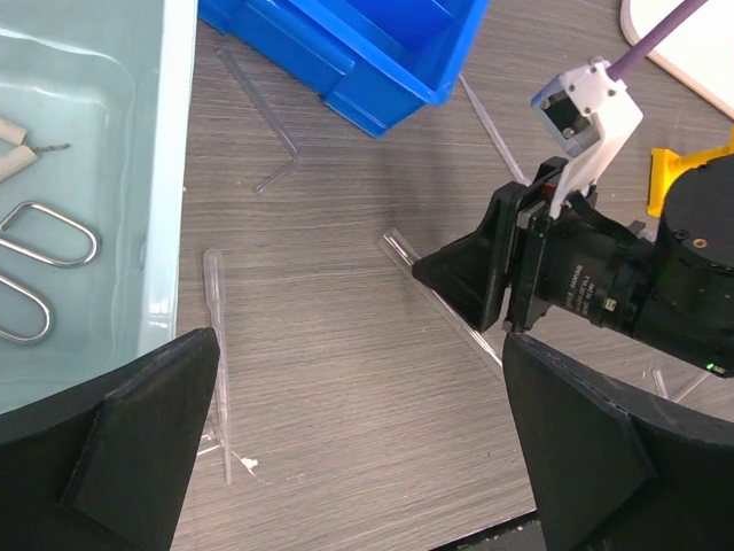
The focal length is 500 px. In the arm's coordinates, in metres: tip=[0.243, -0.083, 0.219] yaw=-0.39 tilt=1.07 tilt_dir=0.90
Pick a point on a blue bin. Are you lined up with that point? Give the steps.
Blue bin: pixel (375, 52)
Where the gripper would land if lowered straight down: (223, 340)
Offset right in the image ≈ 0.067 m
Offset up in the image ≈ 0.176 m
Image right, in the arm's axes = (cos(yaw), sin(yaw)) = (cos(-0.39), sin(-0.39)) = (0.925, -0.380)
Image up, in the arm's axes = (-sin(yaw), cos(yaw)) = (0.380, 0.925)
Move = offset right · image right + offset up · image up = 0.067 · (0.925, -0.380) + 0.176 · (0.380, 0.925) = (0.129, 0.137) m
Goal = tip + move = (0.243, -0.083) + (0.129, 0.137) = (0.372, 0.054) m
Distance to move = √(0.129² + 0.137²) = 0.188 m
Lined up (within 0.02 m)? 0.188 ≥ 0.02, so no
